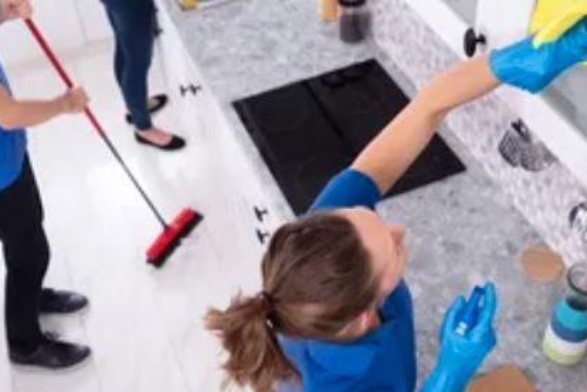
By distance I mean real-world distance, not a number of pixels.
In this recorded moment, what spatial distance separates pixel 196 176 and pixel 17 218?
119 centimetres

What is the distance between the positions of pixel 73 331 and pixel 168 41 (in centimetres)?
118

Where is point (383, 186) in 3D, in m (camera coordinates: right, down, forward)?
(0.18, -0.02, 1.56)

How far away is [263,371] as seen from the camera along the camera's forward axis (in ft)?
4.18

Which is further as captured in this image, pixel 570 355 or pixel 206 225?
pixel 206 225

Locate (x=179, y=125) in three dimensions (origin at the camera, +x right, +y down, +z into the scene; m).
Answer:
(-0.54, -0.34, 3.63)

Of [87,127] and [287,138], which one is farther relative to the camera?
[87,127]

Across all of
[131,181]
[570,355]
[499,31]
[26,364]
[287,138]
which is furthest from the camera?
[131,181]

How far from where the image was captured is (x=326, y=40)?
2.59m

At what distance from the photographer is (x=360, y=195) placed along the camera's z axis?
4.92ft

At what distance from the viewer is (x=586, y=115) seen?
3.97ft

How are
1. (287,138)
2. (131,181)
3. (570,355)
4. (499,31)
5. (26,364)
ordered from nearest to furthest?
(499,31)
(570,355)
(287,138)
(26,364)
(131,181)

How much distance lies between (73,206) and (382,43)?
1562 mm

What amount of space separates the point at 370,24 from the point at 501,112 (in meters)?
0.77

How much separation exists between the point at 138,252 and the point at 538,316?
1.75 m

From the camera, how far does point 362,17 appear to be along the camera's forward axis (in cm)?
251

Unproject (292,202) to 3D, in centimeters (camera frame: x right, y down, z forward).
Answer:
(0, 2, 204)

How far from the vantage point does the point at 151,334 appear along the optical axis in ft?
9.22

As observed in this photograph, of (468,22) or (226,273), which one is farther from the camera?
(226,273)

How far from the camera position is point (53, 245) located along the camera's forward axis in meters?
3.13

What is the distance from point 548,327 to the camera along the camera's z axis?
173cm

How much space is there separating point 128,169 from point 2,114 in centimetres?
135

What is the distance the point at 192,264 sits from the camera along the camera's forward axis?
303 cm
